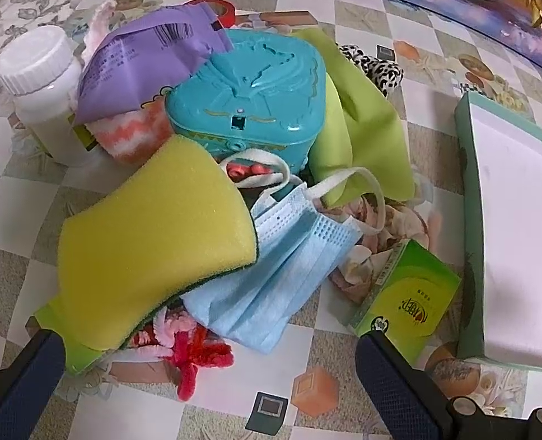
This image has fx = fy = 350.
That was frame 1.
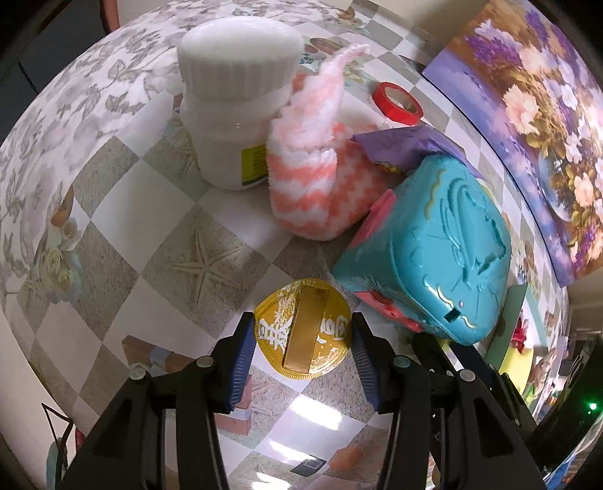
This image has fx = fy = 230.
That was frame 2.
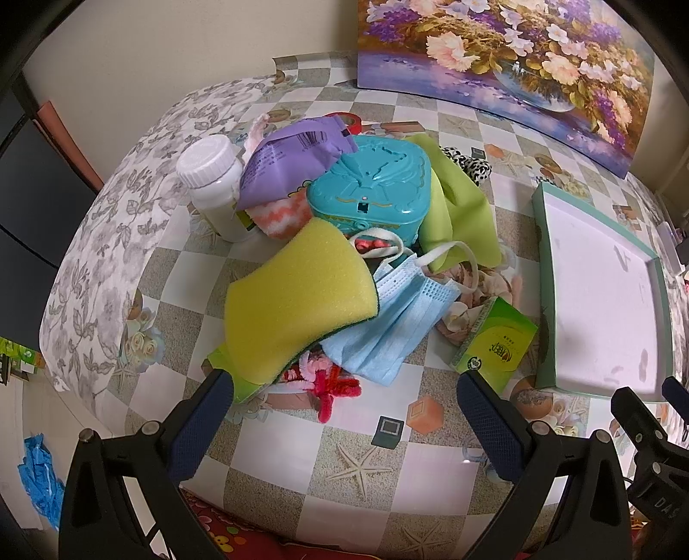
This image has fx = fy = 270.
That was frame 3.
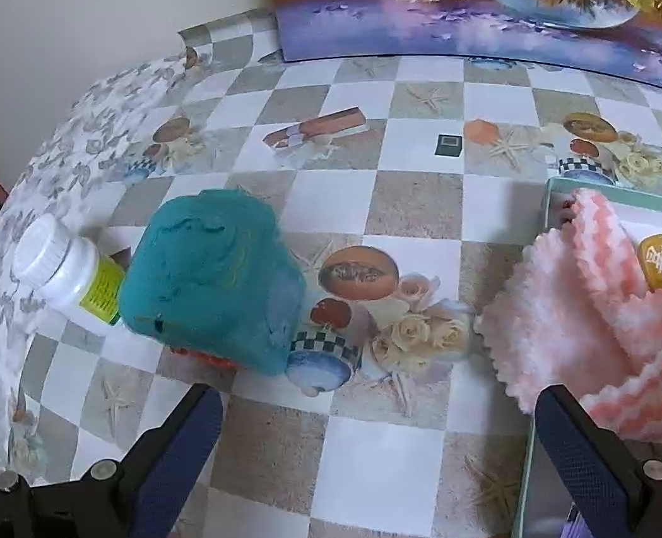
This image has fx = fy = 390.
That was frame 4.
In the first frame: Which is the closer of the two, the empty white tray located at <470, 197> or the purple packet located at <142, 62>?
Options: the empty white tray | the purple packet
the purple packet
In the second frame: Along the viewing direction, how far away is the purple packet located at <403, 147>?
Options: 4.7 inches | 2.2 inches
4.7 inches
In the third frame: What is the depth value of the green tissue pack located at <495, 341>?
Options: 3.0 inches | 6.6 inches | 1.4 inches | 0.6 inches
6.6 inches
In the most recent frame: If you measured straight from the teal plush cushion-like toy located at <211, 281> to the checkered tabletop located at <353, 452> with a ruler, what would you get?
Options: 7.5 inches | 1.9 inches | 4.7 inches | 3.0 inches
4.7 inches
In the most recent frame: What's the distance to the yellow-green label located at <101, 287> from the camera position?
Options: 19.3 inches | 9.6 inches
9.6 inches
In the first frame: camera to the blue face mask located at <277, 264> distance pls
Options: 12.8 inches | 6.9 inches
6.9 inches
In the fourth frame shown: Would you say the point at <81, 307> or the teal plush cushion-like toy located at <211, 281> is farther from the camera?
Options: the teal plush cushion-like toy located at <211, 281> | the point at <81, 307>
the point at <81, 307>
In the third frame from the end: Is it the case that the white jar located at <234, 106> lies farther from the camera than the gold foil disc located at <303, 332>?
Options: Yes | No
No
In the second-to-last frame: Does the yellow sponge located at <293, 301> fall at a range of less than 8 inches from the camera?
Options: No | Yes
Yes
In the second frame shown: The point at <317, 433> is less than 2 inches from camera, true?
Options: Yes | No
No
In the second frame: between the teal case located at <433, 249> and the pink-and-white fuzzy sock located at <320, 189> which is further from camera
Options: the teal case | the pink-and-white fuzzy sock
the pink-and-white fuzzy sock
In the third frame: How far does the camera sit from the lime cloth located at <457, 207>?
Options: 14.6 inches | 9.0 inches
9.0 inches
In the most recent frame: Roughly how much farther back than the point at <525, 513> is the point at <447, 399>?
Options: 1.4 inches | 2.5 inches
2.5 inches
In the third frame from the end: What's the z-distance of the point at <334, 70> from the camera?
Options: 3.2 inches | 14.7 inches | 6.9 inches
3.2 inches
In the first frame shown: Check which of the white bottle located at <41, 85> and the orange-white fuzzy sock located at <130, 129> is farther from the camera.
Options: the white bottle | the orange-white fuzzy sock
the orange-white fuzzy sock
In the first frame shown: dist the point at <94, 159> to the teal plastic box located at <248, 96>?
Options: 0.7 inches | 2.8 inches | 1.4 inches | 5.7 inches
5.7 inches
